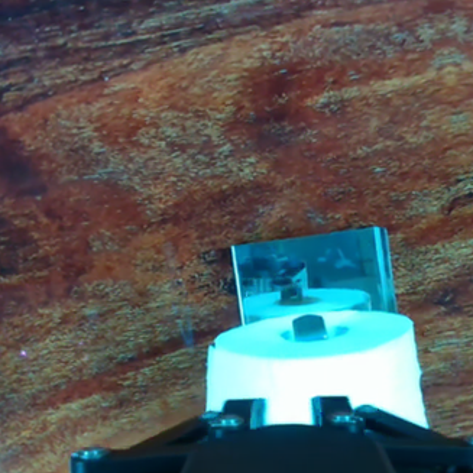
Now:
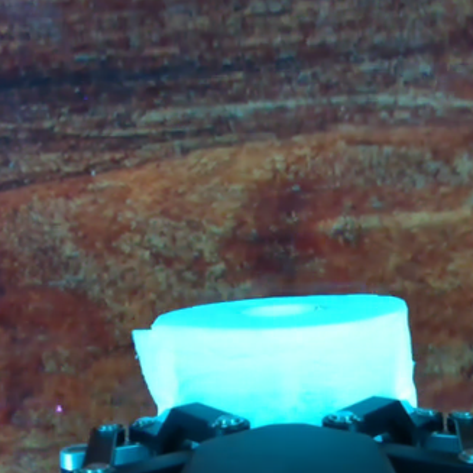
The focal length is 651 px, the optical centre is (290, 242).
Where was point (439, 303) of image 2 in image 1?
[416, 154]
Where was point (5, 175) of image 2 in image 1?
[31, 90]
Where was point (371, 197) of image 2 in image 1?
[348, 71]
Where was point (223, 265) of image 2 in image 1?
[229, 145]
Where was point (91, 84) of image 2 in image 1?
[93, 2]
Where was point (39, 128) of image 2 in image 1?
[54, 45]
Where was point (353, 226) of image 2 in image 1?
[336, 98]
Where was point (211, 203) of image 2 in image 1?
[212, 93]
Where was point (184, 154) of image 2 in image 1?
[182, 52]
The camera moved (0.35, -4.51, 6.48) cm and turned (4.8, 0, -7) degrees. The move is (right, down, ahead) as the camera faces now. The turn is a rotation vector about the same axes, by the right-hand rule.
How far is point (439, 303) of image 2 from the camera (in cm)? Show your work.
Same point in image 1: (416, 154)
Lens distortion: small
With the camera's turn undone = (416, 154) rotated by (-4.8, 0, 7) degrees = (422, 225)
Disparity in y = 225 - 303 = -78 px
Pixels from centre = 225 - 242 = -17 px
Depth = (focal length * move down - pixels from centre * move ahead) / disparity = (651 * (-4.51) - (-17) * 6.48) / (-78) = (-2936.01 - (-110.16)) / (-78) = -2825.85 / (-78) = 36.2 cm
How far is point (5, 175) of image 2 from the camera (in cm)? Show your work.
Same point in image 1: (31, 90)
Lens distortion: small
With the camera's turn undone = (31, 90) rotated by (-4.8, 0, 7) degrees = (52, 117)
Disparity in y = 117 - 175 = -58 px
Pixels from centre = 117 - 242 = -125 px
Depth = (focal length * move down - pixels from centre * move ahead) / disparity = (651 * (-4.51) - (-125) * 6.48) / (-58) = (-2936.01 - (-810)) / (-58) = -2126.01 / (-58) = 36.7 cm
